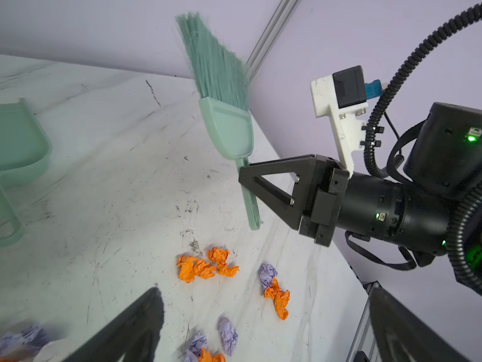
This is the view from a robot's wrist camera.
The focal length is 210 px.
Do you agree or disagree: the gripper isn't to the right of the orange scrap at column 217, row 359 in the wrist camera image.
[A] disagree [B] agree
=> [A] disagree
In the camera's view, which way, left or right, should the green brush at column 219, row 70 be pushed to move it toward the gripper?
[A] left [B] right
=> [B] right
